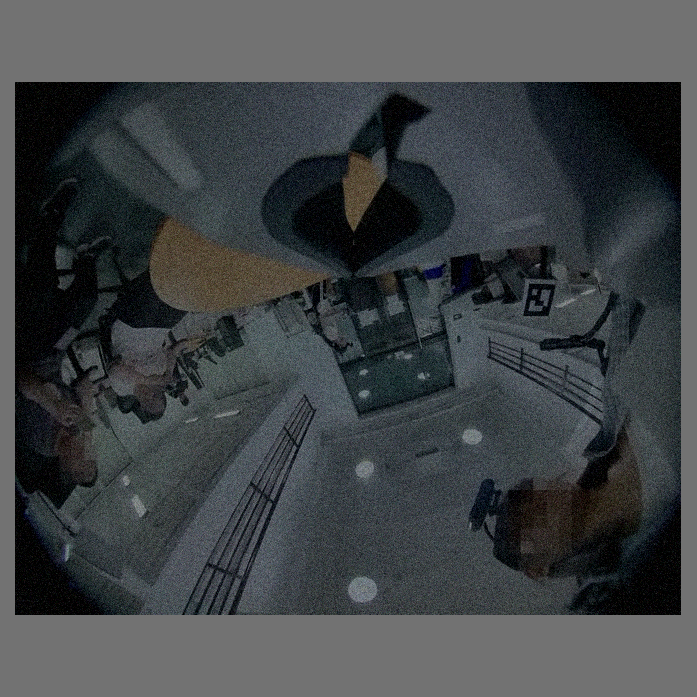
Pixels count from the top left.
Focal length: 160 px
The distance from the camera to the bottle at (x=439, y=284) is 0.2 m.
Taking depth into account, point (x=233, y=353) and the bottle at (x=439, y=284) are 4.7 m apart.
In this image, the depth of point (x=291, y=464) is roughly 2.6 m.
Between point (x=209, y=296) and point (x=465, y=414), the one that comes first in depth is point (x=209, y=296).
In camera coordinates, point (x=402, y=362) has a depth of 3.9 m.
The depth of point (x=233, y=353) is 3.7 m.
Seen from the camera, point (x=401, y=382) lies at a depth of 4.1 m.
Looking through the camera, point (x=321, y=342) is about 3.6 m away.
